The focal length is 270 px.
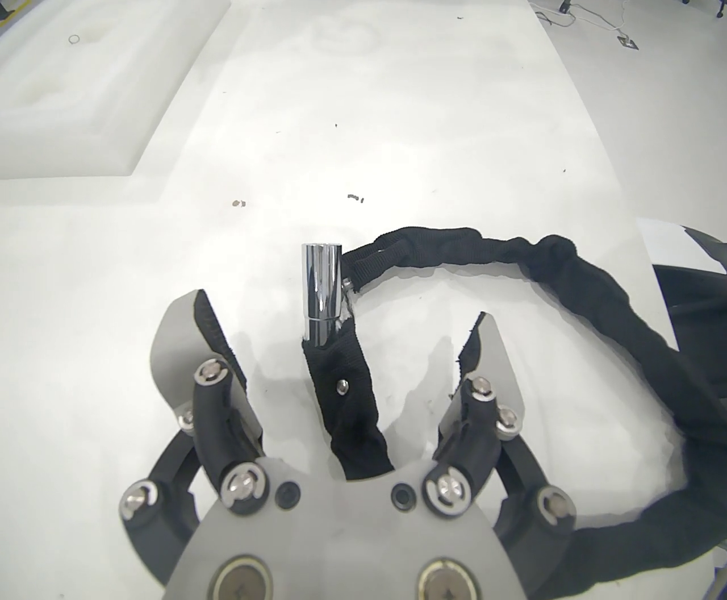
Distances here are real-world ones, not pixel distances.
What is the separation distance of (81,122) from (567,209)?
340 mm

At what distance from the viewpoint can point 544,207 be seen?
187 mm

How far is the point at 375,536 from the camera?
52 millimetres

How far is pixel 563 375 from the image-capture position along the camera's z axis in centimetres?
14.2

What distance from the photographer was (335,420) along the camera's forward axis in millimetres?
121

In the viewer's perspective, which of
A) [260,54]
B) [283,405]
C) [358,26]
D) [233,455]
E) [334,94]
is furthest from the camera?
[358,26]

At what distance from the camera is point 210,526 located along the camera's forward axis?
53 mm

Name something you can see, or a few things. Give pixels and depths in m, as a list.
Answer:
- lock (321, 296): 0.122 m

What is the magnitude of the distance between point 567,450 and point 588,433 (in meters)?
0.016

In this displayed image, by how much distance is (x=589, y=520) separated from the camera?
0.117 m

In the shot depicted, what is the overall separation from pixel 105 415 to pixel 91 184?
0.174m

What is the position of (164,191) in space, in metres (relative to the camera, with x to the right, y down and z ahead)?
(-0.132, -0.082, 0.190)

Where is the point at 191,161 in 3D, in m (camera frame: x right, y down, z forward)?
(-0.119, -0.110, 0.201)

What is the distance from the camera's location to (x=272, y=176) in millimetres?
195

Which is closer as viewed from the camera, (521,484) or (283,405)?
(521,484)

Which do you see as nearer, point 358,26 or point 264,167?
point 264,167

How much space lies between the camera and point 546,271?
15.4 cm

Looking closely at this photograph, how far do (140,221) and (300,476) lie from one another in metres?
0.202
